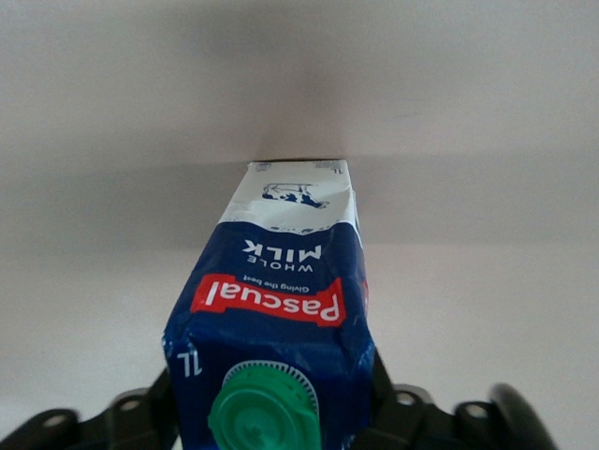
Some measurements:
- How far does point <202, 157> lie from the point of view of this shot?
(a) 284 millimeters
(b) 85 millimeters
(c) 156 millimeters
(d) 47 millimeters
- a
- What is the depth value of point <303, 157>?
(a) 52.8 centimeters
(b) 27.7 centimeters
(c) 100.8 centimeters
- b
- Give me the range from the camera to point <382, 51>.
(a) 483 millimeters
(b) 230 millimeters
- b
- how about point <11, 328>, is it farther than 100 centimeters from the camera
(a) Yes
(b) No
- b
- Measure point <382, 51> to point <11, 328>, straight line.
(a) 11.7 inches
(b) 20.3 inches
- b
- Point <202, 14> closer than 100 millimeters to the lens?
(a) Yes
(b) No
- b
